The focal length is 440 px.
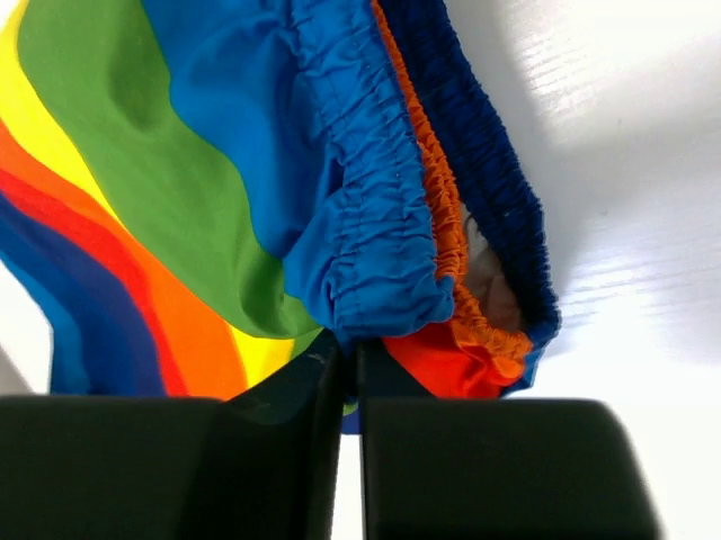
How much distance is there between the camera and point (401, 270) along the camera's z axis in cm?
11.7

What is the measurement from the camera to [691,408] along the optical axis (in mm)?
167

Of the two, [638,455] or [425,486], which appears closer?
[425,486]

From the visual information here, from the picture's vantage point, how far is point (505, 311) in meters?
0.169

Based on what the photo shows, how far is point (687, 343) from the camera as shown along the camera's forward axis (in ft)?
0.516

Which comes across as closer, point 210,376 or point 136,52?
point 136,52

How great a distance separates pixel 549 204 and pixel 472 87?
51 millimetres

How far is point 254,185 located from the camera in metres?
0.138

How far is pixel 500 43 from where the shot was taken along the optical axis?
14.6cm

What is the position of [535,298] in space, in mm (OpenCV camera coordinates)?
(61, 12, 163)

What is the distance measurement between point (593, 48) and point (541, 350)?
103 millimetres

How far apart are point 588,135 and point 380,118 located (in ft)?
0.240

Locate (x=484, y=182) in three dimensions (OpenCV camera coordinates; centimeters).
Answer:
(4.0, -3.0, 15.5)

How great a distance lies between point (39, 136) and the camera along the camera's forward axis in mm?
177

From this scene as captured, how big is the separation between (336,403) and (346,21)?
3.95 inches

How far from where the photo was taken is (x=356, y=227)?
122 millimetres

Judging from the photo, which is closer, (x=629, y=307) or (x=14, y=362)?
(x=629, y=307)

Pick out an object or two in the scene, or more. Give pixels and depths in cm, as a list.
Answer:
- shorts (372, 259): 11.9 cm
